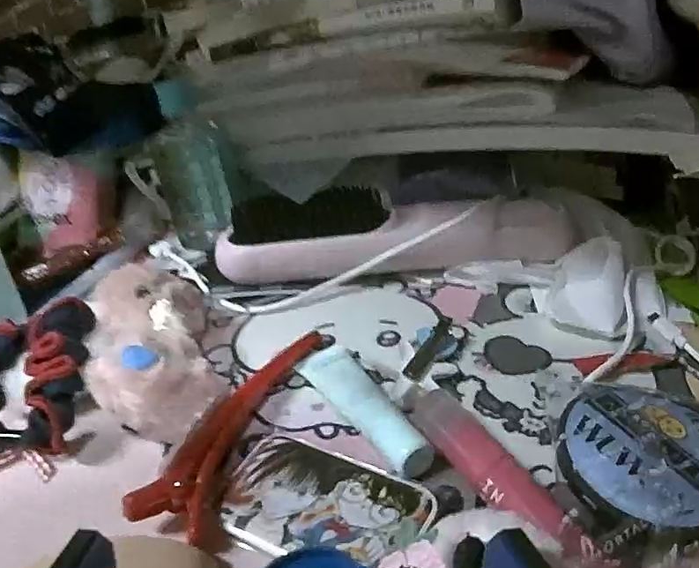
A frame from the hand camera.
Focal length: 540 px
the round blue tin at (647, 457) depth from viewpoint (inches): 6
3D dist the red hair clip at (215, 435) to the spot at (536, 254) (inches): 7
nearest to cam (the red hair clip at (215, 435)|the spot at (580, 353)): red hair clip at (215, 435)
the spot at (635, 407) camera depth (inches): 7
